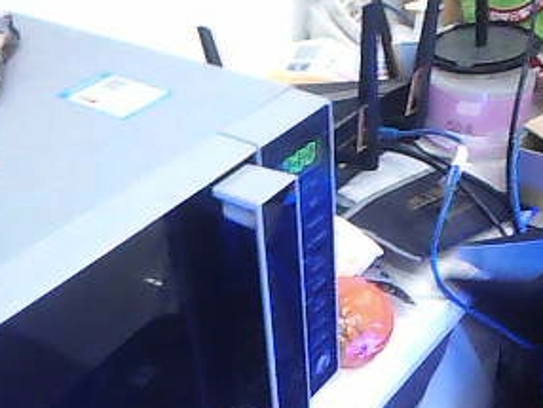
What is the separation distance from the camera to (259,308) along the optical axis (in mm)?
514

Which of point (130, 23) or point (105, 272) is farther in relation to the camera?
point (130, 23)

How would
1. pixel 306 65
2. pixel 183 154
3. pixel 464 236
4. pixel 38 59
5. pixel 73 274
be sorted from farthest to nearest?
1. pixel 306 65
2. pixel 464 236
3. pixel 38 59
4. pixel 183 154
5. pixel 73 274

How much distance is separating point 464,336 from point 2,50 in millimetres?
553

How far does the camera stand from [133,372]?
1.575ft

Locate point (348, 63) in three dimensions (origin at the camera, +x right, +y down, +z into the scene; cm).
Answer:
(10.4, -18.8, 116.9)

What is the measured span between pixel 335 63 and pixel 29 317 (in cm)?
82.7

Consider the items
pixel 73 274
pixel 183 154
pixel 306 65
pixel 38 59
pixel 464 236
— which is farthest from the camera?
pixel 306 65

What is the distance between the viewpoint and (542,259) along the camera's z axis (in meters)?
0.46

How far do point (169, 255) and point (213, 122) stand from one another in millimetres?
105

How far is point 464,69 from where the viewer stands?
999 millimetres

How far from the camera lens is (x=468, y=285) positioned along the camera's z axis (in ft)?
1.51

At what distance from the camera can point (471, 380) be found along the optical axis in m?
0.96

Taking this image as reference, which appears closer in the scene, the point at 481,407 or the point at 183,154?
the point at 183,154

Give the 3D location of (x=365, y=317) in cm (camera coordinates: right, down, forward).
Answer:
(7.7, 9.4, 70.2)

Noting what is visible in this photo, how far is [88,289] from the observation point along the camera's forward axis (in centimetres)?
43.0

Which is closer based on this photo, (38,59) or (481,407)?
(38,59)

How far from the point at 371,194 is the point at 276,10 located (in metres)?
0.44

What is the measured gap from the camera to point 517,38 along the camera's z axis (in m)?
1.05

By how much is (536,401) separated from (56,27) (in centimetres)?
66.3

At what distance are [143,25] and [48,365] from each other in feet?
2.17

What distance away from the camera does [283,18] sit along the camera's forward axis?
1235 mm

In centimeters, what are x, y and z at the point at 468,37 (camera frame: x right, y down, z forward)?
(24.0, -20.3, 106.0)
